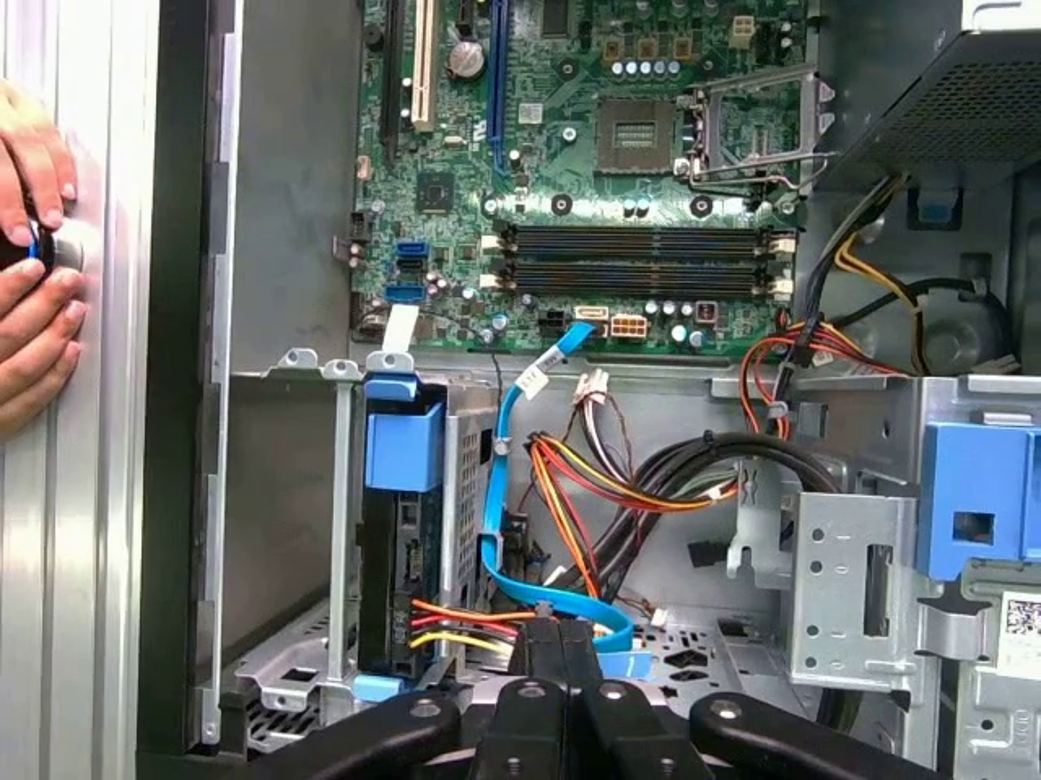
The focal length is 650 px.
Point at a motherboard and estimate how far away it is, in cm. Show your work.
Location: (576, 161)
Opposite edges: (358, 178), (804, 178)
Apparent size = 804 - 358 = 446 px
Real size ≈ 24.3 cm
Depth = focal length * real size / apparent size = 650 * 24.3 / 446 = 35.4 cm
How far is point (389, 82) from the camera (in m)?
0.361
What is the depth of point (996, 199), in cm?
33.1
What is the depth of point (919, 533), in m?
0.191
